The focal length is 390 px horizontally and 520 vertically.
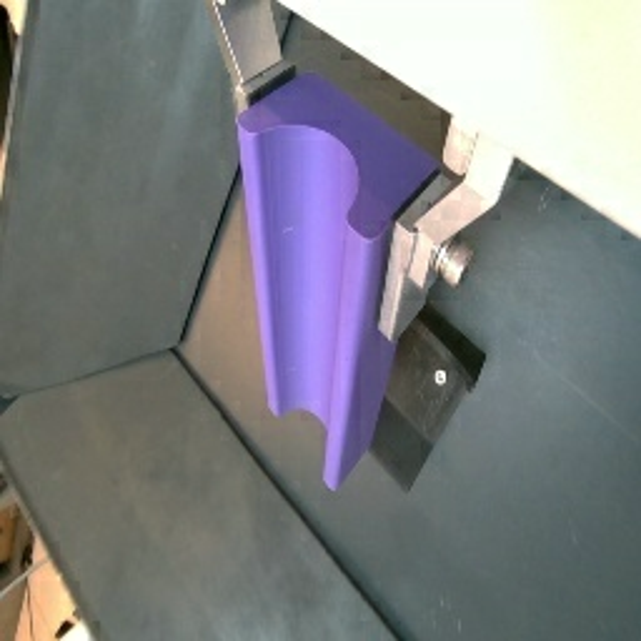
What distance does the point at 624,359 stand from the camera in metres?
0.285

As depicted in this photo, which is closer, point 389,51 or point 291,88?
point 389,51

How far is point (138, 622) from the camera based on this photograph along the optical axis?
39.7cm

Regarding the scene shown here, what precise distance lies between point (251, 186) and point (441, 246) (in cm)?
6.8

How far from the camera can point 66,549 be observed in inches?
16.64

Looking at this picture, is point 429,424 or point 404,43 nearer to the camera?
point 404,43

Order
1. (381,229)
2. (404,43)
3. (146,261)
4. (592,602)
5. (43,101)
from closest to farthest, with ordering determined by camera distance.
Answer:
(404,43), (381,229), (592,602), (43,101), (146,261)

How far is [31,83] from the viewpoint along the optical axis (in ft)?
1.190

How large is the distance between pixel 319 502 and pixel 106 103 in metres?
0.376

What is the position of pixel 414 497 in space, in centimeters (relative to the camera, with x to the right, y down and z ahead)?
(9.7, 12.7, 37.4)

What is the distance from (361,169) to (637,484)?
31.4 centimetres

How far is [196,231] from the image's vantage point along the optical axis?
443mm

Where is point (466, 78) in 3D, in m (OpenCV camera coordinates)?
(0.028, -0.033, 0.070)

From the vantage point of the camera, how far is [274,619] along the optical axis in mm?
395

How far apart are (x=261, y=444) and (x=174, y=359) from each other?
146 mm

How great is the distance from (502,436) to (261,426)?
254 millimetres

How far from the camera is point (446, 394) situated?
0.343m

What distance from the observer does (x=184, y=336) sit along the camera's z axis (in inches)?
19.64

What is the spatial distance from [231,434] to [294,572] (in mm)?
136

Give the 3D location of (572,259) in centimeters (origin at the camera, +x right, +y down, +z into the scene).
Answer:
(19.6, -3.5, 29.4)

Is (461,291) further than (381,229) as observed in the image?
Yes

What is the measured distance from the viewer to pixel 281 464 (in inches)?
17.58

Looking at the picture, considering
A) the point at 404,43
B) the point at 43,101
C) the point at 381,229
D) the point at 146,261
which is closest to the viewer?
the point at 404,43
